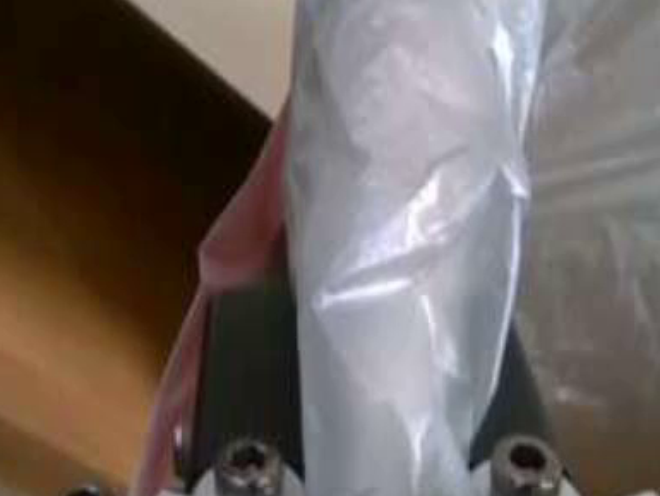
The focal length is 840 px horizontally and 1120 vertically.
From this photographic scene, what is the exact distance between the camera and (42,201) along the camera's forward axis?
50.1 centimetres

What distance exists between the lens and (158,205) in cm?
57.5

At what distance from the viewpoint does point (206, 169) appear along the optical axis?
629mm

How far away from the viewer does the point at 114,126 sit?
574 millimetres

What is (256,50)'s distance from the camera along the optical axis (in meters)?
0.300
